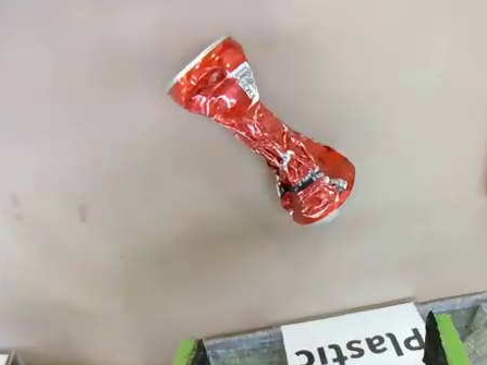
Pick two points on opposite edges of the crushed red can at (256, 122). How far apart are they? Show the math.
True size ~ 11.5 cm
Edge pixels: (195, 60), (340, 206)
Size in pixels = sqrt((340 - 195)**2 + (206 - 60)**2) = 206 px
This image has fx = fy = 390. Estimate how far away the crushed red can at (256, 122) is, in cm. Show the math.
Depth = focal length * true size / size in pixels = 390 * 11.5 / 206 = 21.8 cm
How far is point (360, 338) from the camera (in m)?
0.279
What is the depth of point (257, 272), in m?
0.284
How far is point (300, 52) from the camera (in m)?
0.245
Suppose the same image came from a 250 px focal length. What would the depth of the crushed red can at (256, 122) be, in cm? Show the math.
Depth = focal length * true size / size in pixels = 250 * 11.5 / 206 = 14.0 cm
